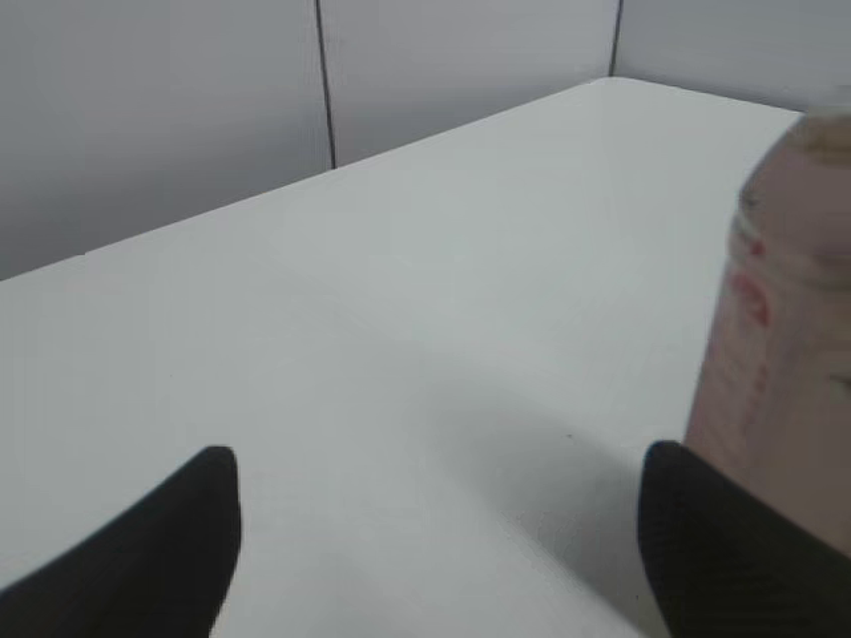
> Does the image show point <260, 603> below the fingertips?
Yes.
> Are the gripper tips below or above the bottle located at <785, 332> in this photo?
Below.
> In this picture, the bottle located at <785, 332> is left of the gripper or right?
Right.
